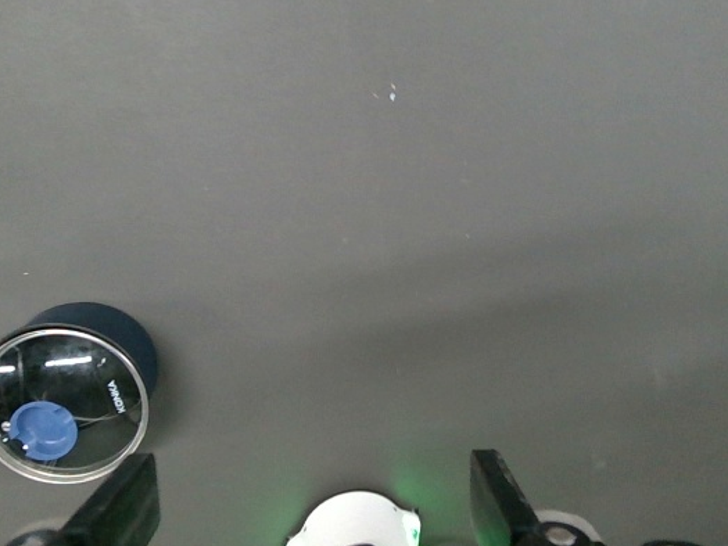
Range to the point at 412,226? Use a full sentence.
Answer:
The z-distance from the camera to the point at 412,226 is 63.2 cm.
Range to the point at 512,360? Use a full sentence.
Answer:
The z-distance from the camera to the point at 512,360 is 70.3 cm.
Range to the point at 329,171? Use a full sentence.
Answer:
The z-distance from the camera to the point at 329,171 is 60.0 cm.
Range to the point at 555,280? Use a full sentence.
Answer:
The z-distance from the camera to the point at 555,280 is 68.1 cm.
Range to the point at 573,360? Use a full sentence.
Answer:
The z-distance from the camera to the point at 573,360 is 71.8 cm.
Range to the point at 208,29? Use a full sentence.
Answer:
The z-distance from the camera to the point at 208,29 is 54.1 cm.
